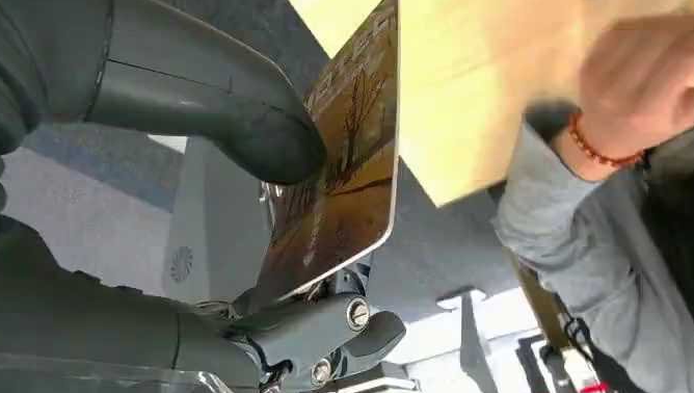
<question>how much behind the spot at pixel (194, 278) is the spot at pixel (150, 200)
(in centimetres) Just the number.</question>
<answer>54.1</answer>
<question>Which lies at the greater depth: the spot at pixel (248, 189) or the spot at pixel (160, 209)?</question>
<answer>spot at pixel (160, 209)</answer>
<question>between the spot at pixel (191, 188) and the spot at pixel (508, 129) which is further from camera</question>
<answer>spot at pixel (191, 188)</answer>
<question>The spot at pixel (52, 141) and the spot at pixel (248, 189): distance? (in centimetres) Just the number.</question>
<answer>60.8</answer>
